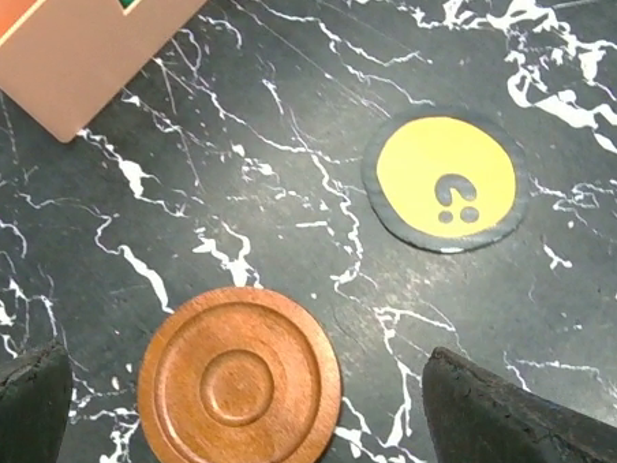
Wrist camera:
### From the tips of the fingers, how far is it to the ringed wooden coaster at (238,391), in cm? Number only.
16.9

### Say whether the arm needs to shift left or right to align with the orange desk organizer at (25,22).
left

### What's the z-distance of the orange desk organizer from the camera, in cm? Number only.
30.5

